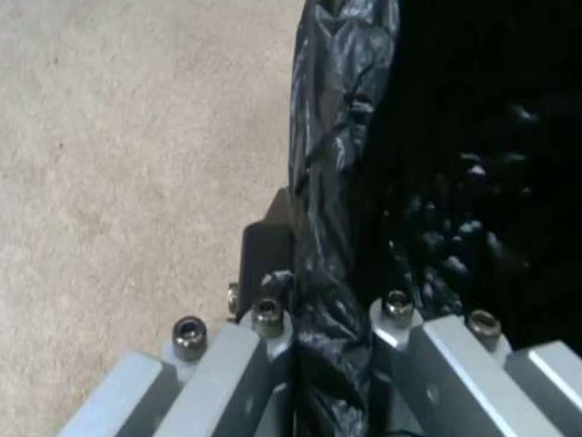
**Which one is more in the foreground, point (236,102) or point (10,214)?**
Pretty sure it's point (10,214).

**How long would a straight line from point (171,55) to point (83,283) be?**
The distance is about 0.204m.

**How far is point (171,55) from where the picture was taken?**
0.411m, roughly.

